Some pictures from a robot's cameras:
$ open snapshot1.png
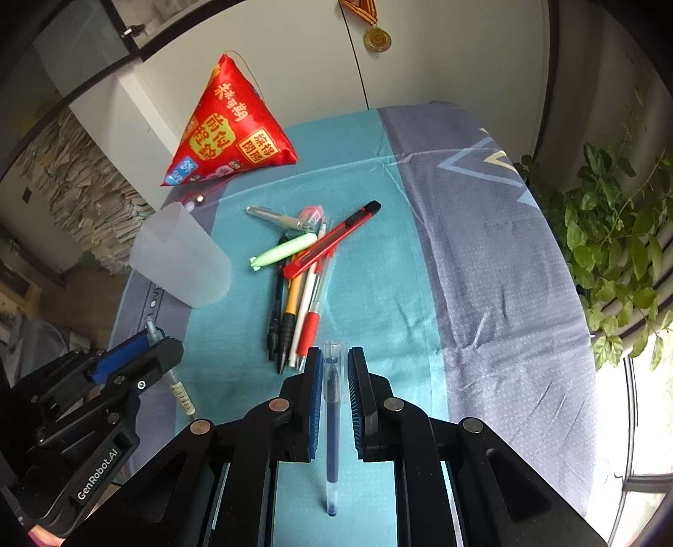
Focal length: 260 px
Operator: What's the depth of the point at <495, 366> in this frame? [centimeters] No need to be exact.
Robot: 16
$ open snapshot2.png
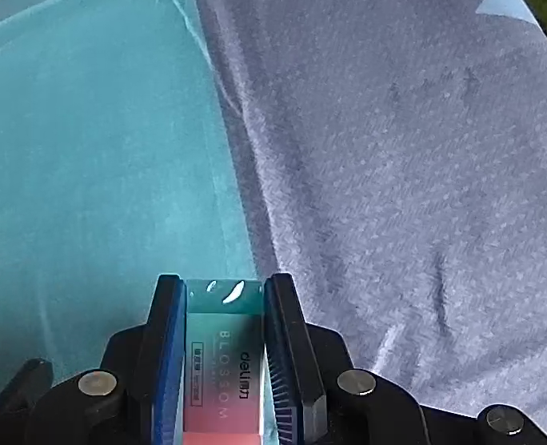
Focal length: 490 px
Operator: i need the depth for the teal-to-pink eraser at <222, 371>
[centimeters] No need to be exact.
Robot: 12
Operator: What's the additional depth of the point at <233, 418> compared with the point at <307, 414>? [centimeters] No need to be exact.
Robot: 4
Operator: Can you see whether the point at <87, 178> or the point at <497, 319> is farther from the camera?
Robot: point at <87, 178>
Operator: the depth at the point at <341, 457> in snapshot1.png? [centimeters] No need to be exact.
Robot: 16
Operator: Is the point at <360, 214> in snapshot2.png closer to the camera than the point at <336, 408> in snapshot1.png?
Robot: No
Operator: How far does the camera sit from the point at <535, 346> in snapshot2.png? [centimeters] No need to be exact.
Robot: 15
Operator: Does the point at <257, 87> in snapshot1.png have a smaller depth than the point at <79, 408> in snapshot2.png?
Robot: No
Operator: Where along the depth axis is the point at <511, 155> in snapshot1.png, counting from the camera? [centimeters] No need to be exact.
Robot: 61
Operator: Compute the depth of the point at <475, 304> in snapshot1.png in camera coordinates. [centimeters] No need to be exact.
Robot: 19
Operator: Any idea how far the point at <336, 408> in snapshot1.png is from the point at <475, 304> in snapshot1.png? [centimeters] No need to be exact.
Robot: 14
